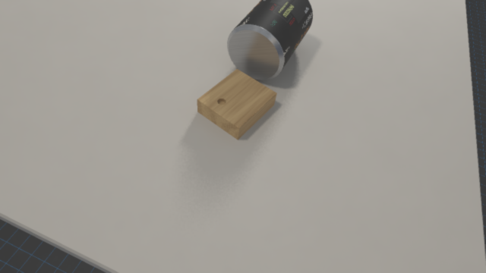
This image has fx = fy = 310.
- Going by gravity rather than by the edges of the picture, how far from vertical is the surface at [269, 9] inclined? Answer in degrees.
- 82°
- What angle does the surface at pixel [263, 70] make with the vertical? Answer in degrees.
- 0°
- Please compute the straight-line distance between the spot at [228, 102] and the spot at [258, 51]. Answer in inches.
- 3 in
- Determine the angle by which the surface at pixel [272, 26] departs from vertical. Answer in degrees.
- 72°
